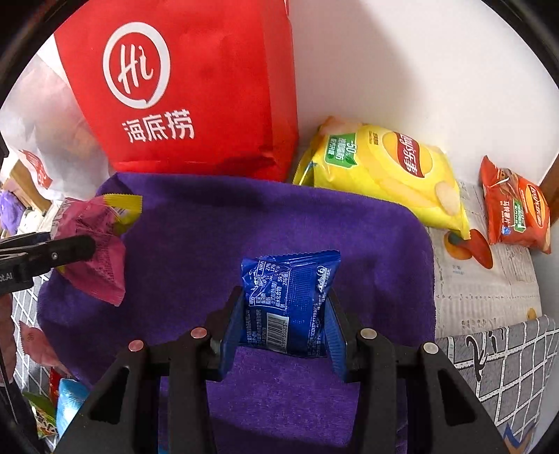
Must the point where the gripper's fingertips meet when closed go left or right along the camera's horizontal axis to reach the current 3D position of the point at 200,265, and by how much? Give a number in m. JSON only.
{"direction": "left", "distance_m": 0.068}

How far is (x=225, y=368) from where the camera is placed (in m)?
0.067

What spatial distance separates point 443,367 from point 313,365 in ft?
0.283

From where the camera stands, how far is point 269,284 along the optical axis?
107 mm

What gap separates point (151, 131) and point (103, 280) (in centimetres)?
13.6

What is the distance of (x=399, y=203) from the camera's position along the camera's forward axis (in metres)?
0.156

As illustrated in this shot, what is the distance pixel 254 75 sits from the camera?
0.102 meters

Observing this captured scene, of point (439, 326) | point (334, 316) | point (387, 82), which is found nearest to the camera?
point (334, 316)

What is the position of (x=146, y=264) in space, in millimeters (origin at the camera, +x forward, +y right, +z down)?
(165, -123, 24)

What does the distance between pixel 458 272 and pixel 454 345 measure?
76 millimetres

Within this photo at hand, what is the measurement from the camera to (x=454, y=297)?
5.55 inches

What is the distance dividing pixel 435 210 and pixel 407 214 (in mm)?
44

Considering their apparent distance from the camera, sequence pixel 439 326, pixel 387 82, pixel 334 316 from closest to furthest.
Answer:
pixel 334 316, pixel 439 326, pixel 387 82

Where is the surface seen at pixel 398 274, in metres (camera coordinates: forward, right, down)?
(0.133, 0.079, 0.026)

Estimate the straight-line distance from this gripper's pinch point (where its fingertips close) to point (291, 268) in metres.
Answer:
0.031

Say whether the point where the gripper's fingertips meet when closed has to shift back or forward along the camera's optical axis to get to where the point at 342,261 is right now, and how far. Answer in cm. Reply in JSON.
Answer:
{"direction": "forward", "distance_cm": 2.3}

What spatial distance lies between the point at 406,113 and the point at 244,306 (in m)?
0.255

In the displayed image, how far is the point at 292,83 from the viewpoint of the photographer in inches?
6.71

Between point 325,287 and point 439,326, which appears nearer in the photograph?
point 325,287

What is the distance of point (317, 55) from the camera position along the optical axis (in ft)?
0.524

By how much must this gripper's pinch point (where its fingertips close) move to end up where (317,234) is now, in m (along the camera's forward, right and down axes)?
(0.037, 0.025, -0.039)

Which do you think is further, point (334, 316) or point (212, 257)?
point (212, 257)

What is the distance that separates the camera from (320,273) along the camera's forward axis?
10.5 cm

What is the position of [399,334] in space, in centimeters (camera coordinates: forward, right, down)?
(11.0, 7.1, 6.0)

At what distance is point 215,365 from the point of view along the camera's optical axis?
0.211 ft

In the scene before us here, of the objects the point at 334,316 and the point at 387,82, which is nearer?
the point at 334,316

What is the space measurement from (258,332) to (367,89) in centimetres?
24.7
